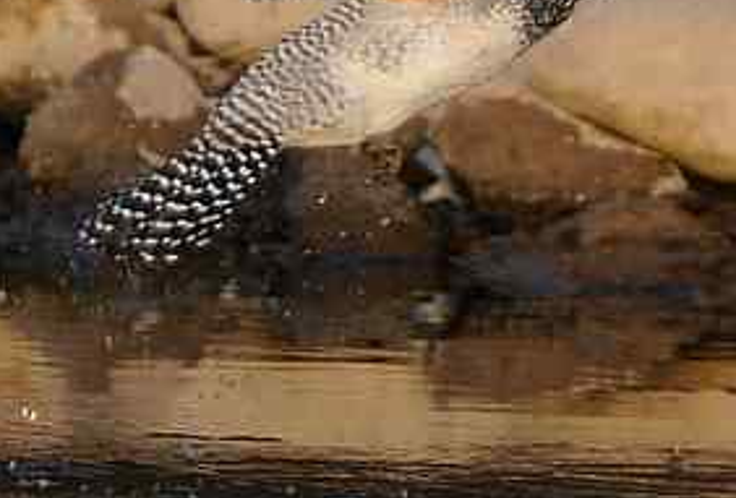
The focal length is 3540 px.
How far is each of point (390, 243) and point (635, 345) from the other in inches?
59.6

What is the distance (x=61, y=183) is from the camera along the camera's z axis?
12.5 meters

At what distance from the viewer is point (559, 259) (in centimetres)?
1219

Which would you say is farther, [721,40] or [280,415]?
[721,40]

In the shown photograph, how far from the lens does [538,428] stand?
31.5 ft

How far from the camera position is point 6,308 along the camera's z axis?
1139 centimetres

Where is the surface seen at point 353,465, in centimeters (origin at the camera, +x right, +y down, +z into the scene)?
(-4, 54, 892)

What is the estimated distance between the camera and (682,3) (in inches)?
491

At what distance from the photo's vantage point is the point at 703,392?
33.9ft

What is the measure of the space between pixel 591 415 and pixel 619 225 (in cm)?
237

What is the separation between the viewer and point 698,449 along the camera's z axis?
9430 millimetres

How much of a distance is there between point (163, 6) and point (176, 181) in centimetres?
502

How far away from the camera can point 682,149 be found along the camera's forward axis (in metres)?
12.4

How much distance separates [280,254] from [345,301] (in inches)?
25.6

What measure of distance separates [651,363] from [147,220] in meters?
2.72

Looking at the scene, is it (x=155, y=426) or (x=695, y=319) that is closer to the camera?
(x=155, y=426)

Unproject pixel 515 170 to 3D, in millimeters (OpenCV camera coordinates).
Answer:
(516, -274, 12417)

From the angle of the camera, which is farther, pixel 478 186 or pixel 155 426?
pixel 478 186

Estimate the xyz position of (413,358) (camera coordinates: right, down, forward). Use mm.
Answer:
(137, 330, 10685)

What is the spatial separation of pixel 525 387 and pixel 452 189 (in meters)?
2.38

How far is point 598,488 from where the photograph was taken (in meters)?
8.82
